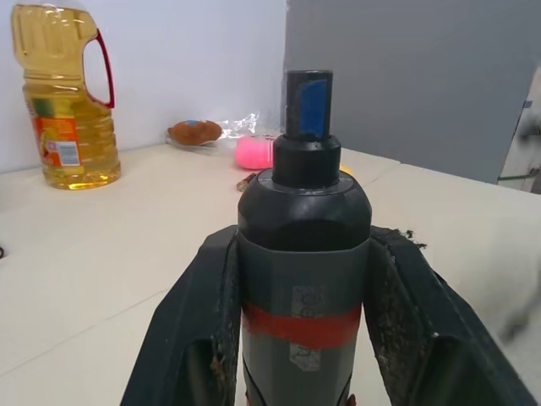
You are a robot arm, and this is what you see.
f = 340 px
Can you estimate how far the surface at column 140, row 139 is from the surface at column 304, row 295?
0.61 metres

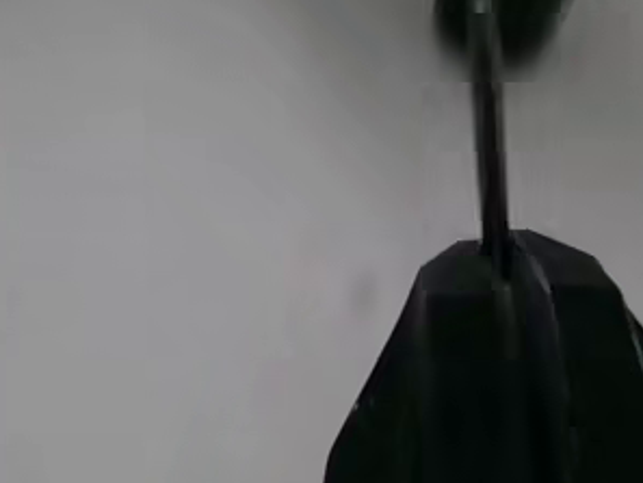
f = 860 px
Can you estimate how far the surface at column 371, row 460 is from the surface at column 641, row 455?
0.02 metres

